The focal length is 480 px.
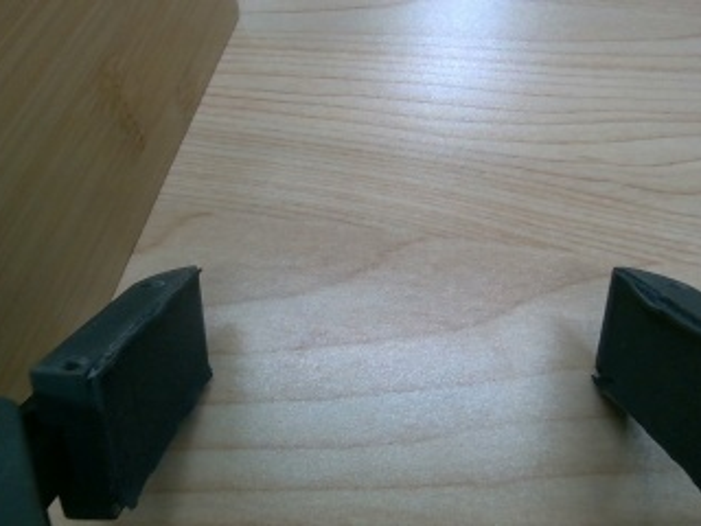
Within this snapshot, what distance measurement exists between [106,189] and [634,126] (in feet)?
0.451

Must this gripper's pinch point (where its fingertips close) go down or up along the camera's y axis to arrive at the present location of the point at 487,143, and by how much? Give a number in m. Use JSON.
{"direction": "up", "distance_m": 0.039}

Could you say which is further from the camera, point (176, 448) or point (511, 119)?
point (511, 119)

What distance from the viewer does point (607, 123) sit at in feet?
0.434

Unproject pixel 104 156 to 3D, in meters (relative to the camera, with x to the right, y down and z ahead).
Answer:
(-0.052, -0.022, 0.101)

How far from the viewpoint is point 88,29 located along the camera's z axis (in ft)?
0.300

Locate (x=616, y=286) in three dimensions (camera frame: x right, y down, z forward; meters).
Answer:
(0.046, 0.004, 0.081)

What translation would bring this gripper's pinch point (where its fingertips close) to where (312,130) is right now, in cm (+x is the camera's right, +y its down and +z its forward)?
(-2.2, -4.3, 2.1)

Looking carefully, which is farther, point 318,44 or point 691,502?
point 318,44

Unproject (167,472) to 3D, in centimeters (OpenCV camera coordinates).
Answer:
(-3.5, 4.0, 9.1)

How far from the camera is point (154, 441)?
7.1 cm

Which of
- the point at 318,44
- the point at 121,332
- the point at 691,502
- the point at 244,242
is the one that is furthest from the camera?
the point at 318,44

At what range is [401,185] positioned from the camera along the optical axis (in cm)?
12.3

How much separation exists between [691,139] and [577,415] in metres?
0.089

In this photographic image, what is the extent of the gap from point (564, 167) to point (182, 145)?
10.3cm

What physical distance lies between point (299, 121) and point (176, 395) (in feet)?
0.279

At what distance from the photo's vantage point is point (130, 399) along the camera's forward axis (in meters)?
0.064

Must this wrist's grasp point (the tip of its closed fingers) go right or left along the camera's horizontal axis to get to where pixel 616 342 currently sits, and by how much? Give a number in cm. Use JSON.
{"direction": "right", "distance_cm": 3.5}

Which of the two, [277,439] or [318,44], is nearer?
[277,439]

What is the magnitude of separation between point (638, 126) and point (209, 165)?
12.0cm

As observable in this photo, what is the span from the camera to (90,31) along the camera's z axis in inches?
3.62

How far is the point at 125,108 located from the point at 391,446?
9.2 cm

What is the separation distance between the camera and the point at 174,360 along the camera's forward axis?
0.076 meters

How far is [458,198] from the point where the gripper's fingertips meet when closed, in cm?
2.9

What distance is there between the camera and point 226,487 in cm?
9.0

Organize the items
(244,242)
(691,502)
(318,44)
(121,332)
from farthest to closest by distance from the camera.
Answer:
(318,44), (244,242), (691,502), (121,332)

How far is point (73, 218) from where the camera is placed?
3.71 inches
